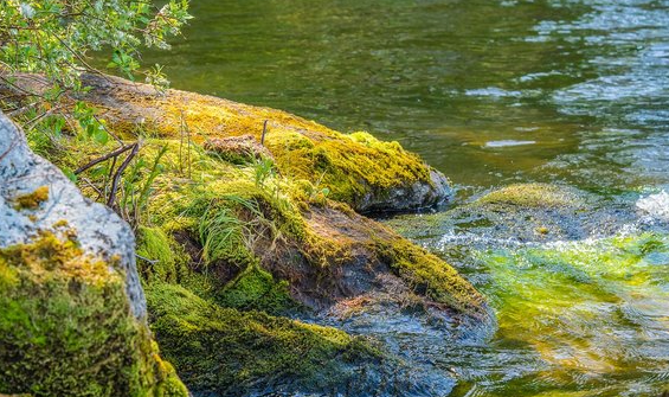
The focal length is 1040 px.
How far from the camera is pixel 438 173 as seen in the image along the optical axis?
934 centimetres

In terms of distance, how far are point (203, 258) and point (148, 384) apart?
1.91 m

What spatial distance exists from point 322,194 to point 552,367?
5.96ft

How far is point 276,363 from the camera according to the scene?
509cm

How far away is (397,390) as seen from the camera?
5198 mm

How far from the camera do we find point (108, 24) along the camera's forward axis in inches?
239

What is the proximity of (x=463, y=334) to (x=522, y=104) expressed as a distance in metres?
7.40

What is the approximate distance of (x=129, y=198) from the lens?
550cm

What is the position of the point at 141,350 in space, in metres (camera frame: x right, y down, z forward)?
(-0.69, 0.54, 3.68)

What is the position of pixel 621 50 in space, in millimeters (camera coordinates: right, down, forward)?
(4403, -2276, 16180)

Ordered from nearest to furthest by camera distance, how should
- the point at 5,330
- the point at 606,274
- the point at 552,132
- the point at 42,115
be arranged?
the point at 5,330, the point at 42,115, the point at 606,274, the point at 552,132

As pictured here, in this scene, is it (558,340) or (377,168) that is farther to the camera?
(377,168)

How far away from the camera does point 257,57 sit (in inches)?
613

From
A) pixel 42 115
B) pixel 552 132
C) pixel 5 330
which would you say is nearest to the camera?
pixel 5 330

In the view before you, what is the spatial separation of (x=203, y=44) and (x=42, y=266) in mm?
13355

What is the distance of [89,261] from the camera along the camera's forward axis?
140 inches

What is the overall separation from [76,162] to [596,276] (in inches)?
140

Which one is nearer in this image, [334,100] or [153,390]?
[153,390]

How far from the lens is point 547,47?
16581 millimetres

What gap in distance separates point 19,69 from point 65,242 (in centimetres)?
289

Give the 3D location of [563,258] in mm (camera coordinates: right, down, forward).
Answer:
(1618, 428, 7441)

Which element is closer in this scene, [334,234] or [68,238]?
[68,238]

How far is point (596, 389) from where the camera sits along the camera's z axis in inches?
210
